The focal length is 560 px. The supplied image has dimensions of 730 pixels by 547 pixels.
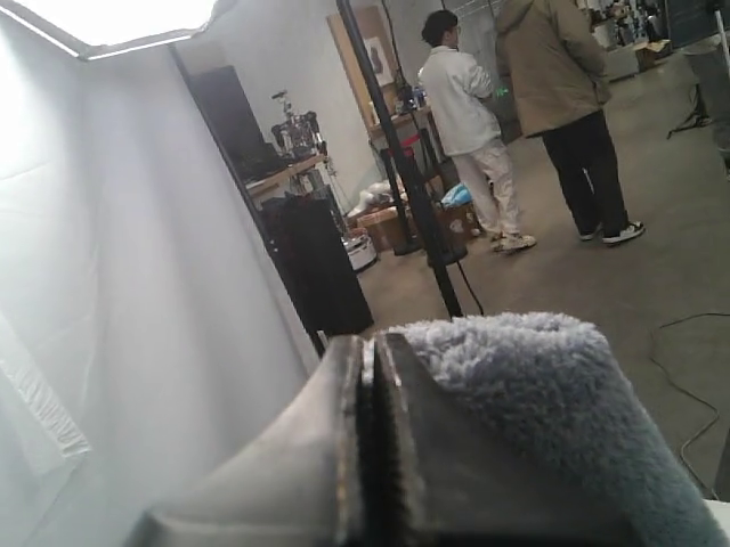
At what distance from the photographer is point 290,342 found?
1315 mm

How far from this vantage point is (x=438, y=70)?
3.309m

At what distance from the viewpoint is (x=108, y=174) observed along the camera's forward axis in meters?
1.056

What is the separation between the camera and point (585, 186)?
130.47 inches

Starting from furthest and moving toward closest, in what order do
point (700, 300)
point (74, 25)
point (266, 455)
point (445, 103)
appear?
point (445, 103)
point (700, 300)
point (74, 25)
point (266, 455)

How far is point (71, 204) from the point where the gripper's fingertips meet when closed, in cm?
101.3

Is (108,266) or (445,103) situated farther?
(445,103)

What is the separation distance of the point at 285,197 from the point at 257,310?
2.417m

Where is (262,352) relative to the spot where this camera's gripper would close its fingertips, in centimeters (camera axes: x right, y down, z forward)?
(-22.4, 20.1, 112.9)

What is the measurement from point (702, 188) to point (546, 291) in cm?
134.4

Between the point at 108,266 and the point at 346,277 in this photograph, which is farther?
the point at 346,277

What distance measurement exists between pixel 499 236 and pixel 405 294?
0.758 m

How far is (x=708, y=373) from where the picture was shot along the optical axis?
193.3 centimetres

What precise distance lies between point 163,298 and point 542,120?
2437mm

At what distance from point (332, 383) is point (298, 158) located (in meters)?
4.544

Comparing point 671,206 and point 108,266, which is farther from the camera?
point 671,206

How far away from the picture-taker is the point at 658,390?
6.411 ft

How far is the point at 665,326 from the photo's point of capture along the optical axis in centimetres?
228.8

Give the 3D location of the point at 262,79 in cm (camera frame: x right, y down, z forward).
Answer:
(-89.2, -150.4, 501.4)

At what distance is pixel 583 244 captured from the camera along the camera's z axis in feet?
11.164

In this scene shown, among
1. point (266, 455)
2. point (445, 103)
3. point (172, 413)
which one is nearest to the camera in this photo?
point (266, 455)

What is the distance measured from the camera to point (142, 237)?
1081 mm

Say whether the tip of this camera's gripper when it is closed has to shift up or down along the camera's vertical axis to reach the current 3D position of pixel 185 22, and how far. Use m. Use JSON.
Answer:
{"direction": "up", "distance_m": 0.419}

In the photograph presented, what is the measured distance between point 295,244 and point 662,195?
2.365m

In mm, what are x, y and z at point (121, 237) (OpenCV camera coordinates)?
(-450, -20, 1052)

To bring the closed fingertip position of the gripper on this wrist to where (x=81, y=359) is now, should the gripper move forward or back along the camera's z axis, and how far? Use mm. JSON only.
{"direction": "forward", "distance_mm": 845}

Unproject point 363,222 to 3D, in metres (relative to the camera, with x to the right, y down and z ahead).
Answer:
(0.001, -0.240, 5.308)
